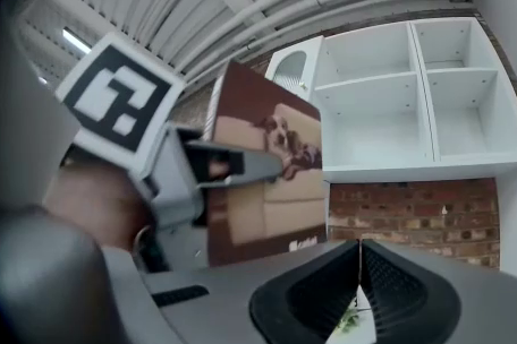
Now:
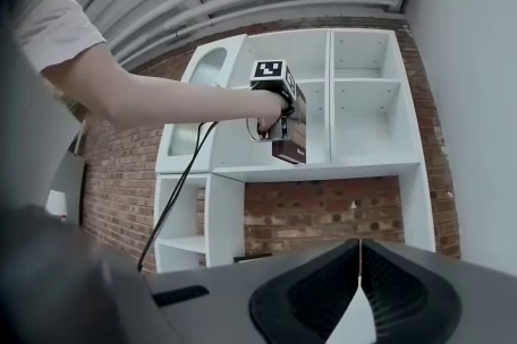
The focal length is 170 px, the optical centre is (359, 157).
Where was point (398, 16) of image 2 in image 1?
[466, 5]
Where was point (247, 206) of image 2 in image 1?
[331, 206]
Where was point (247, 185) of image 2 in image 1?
[332, 185]
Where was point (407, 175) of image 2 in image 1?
[509, 177]
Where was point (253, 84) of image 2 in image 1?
moved
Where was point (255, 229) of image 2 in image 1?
[338, 230]
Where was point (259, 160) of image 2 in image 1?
[345, 160]
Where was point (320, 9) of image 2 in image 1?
[385, 8]
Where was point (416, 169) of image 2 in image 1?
out of view
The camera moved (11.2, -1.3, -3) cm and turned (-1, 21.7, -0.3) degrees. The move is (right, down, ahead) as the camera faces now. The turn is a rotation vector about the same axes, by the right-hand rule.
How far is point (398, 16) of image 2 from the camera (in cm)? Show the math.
Match in image 1: (466, 5)
Lens distortion: too large to triangulate
Depth by eye ≈ 119.9 cm
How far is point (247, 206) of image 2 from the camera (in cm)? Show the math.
Match in image 1: (331, 206)
Lens distortion: too large to triangulate
Depth by eye ≈ 71.7 cm
